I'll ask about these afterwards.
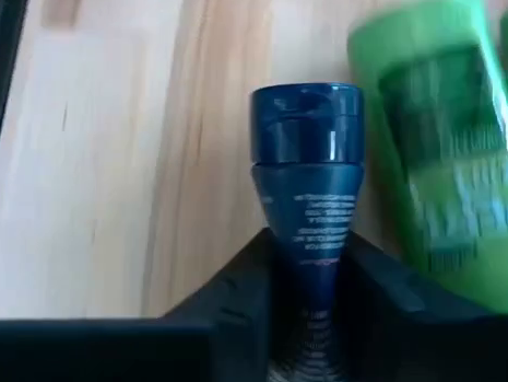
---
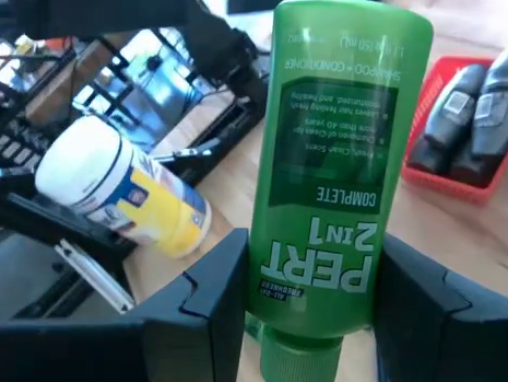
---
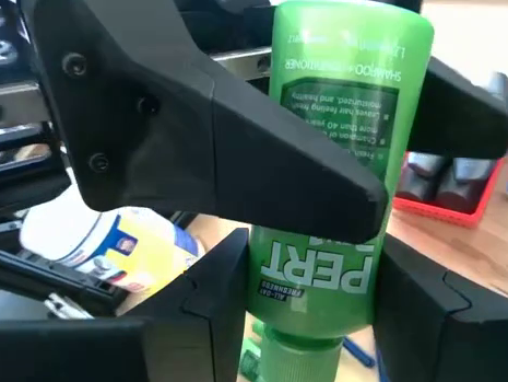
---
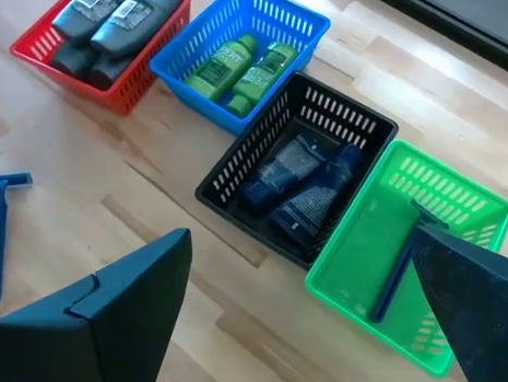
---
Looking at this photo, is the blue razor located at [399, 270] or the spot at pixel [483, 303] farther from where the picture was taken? The blue razor located at [399, 270].
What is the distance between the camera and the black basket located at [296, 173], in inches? 13.0 inches.
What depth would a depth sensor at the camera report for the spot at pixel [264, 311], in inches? 12.0 inches.
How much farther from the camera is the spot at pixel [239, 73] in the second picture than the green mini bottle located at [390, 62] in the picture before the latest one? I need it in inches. 19.0 inches.
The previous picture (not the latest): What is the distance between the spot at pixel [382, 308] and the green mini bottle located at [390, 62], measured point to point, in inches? 2.2 inches.
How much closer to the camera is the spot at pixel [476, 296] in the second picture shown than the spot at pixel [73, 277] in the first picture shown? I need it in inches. 2.2 inches.
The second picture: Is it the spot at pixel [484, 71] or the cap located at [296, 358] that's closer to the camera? The cap located at [296, 358].
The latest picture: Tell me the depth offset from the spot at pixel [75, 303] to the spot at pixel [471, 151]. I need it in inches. 11.6 inches.
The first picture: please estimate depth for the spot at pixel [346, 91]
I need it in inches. 3.0 inches.
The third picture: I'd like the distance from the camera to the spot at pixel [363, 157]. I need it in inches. 3.0 inches.
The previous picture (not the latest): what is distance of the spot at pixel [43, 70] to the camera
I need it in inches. 3.1 inches.
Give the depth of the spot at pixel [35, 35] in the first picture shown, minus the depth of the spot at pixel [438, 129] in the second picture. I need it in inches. -8.1 inches.
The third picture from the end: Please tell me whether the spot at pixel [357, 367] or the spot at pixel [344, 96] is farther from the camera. The spot at pixel [357, 367].
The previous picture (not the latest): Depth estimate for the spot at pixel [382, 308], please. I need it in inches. 3.3 inches.
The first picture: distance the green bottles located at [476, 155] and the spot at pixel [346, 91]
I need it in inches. 1.3 inches.
